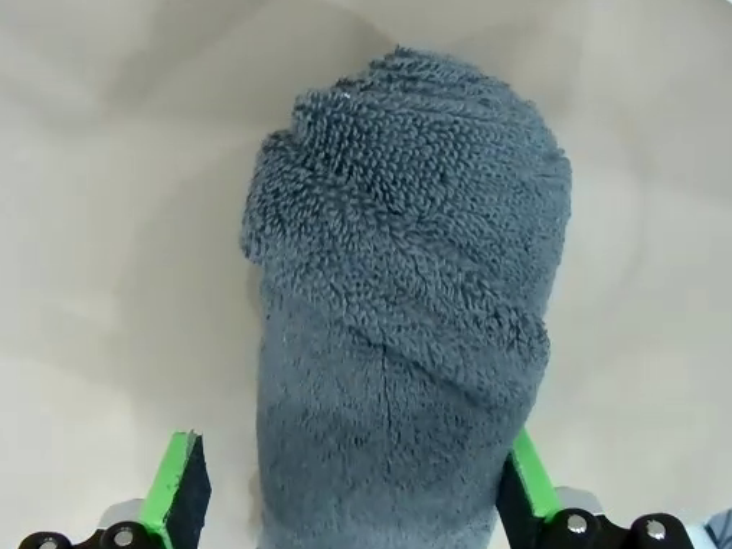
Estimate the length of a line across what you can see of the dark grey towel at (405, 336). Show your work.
True size ≈ 6.6 cm
Edges: (262, 333), (548, 339)
Size in the image = √((548 − 262)² + (339 − 333)²) = 286 px
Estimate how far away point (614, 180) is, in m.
0.175
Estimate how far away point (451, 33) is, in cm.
14.5
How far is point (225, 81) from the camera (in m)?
0.139
